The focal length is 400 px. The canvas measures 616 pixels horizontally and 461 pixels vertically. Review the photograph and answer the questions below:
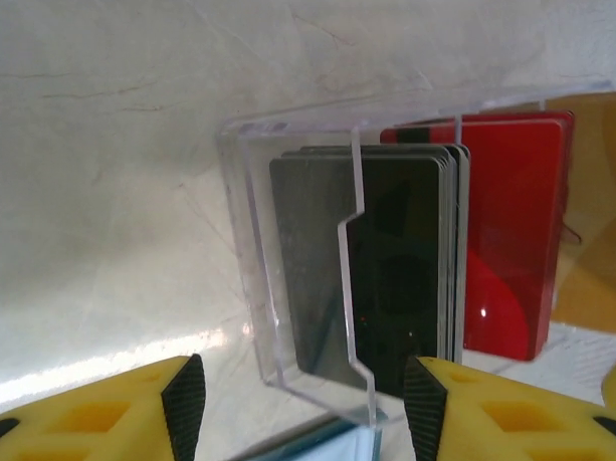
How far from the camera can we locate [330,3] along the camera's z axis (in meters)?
0.136

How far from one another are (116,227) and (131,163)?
0.019 m

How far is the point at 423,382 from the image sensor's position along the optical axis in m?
0.081

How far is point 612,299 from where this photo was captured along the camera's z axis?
0.451 ft

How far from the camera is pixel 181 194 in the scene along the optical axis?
0.123 meters

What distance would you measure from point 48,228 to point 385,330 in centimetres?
10.2

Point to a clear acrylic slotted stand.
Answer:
(249,237)

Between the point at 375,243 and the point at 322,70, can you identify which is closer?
the point at 375,243

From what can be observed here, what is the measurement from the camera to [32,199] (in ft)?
0.332

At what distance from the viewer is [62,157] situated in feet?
0.337

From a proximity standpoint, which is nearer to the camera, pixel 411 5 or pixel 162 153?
pixel 162 153

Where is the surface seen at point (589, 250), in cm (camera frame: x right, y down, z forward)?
(9.6, 0.7, 13.6)

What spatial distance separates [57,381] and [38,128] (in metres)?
0.074

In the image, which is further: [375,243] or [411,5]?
[411,5]

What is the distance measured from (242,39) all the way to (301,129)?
0.116 ft

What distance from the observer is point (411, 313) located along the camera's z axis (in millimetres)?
118

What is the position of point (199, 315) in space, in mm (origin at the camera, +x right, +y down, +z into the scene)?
(-38, 30, 137)

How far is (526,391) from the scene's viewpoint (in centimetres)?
7.1
